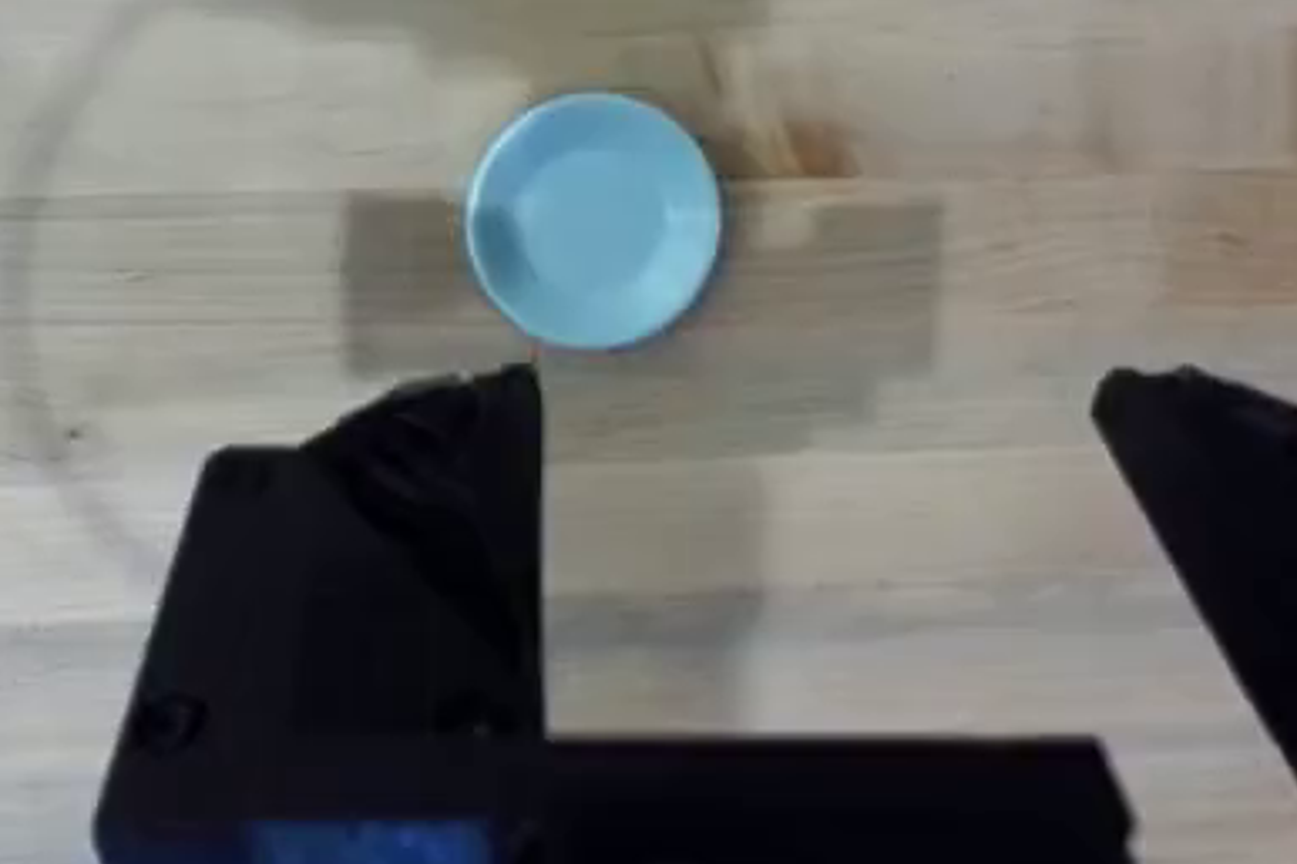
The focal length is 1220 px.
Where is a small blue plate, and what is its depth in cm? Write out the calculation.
Pixel: (596, 223)
Endpoints: (462, 220), (724, 220)
Size in pixels = 724 - 462 = 262 px
Physical size: about 8.2 cm
Distance = focal length * physical size / size in pixels = 1220 * 8.2 / 262 = 38.2 cm
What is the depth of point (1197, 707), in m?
0.43
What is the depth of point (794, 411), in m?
0.41
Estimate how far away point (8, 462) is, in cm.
39.1
